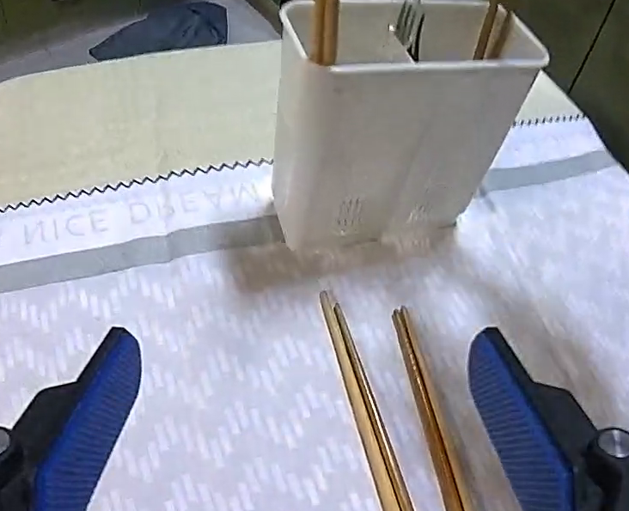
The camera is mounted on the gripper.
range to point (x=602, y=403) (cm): 31.9
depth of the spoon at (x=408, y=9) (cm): 27.0
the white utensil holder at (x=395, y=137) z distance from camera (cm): 27.7
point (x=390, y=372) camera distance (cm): 32.0
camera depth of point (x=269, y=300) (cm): 33.7
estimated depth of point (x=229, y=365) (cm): 30.8
